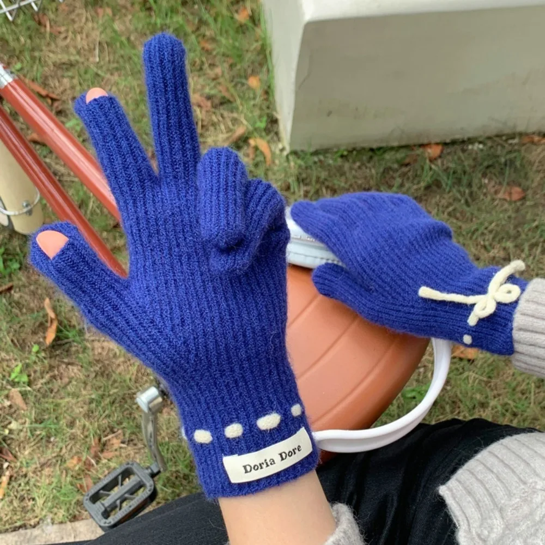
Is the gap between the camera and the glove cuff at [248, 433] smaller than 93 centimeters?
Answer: yes
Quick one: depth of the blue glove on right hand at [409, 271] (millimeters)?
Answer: The blue glove on right hand at [409, 271] sits about 570 millimeters away.
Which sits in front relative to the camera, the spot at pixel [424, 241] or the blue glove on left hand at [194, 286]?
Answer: Closer: the blue glove on left hand at [194, 286]
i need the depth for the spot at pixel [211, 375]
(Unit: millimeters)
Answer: Somewhere near 473 millimeters.
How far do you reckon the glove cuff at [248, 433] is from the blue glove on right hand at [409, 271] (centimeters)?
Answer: My estimate is 16.7 centimeters.
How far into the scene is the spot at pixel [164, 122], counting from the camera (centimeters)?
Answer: 47.0 centimeters, roughly.
